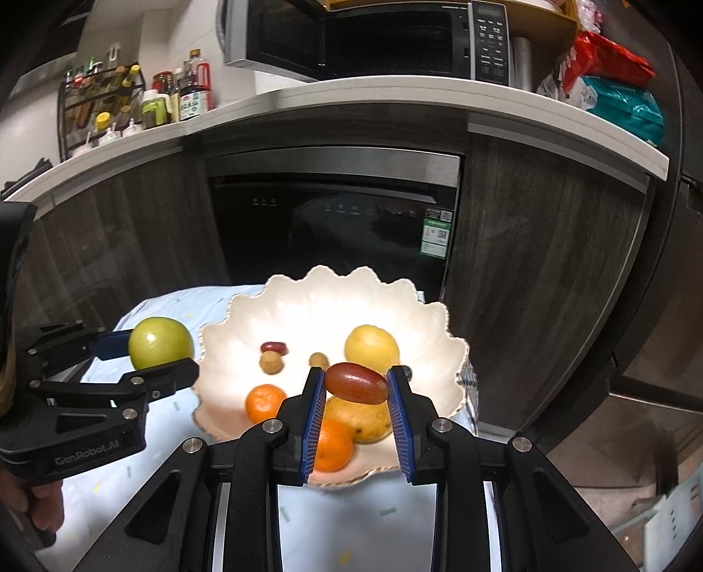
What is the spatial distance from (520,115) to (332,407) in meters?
0.41

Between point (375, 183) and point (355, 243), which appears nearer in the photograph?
point (375, 183)

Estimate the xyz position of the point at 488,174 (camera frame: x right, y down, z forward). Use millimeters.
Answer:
(196, -188, 333)

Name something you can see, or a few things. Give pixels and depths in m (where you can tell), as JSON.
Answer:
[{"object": "microwave", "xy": [369, 39]}, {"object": "bowl", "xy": [333, 299], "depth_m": 0.369}, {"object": "small red oval fruit", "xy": [357, 383], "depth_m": 0.114}]

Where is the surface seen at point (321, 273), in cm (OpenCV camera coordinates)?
(-4.6, -4.0, 37.3)

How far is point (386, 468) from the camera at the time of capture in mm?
168

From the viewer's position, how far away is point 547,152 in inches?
10.49

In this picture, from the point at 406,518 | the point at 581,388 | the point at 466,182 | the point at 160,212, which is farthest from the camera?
the point at 160,212

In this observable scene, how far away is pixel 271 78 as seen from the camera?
1.850 feet

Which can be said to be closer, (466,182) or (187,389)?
(187,389)

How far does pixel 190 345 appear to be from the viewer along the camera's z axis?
0.15m

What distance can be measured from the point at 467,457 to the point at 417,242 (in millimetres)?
421

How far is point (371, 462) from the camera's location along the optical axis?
0.20m

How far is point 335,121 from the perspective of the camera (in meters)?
0.38

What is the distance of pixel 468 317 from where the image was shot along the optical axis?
486mm

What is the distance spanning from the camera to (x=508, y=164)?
1.013 ft

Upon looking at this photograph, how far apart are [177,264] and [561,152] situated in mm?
855

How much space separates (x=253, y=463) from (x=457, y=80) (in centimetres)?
41.5
